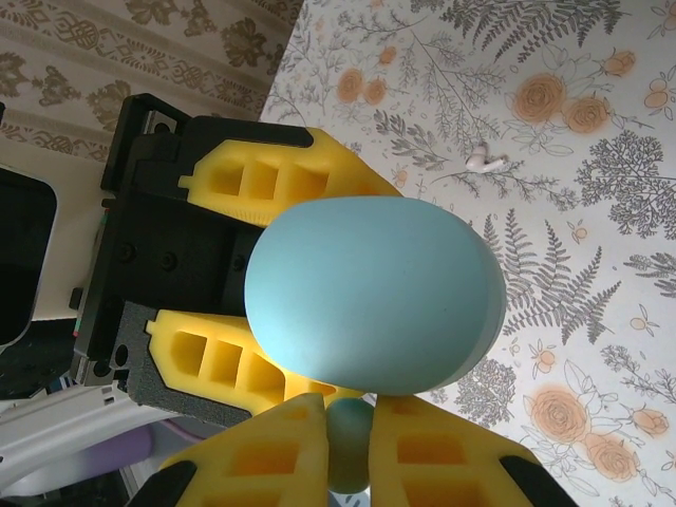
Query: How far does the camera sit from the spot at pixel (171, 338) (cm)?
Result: 10.9
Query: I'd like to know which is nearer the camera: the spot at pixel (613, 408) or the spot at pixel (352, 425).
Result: spot at pixel (352, 425)
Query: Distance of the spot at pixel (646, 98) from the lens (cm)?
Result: 28.7
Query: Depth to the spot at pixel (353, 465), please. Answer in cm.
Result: 8.1
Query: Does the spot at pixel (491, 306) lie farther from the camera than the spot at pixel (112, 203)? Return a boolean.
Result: false
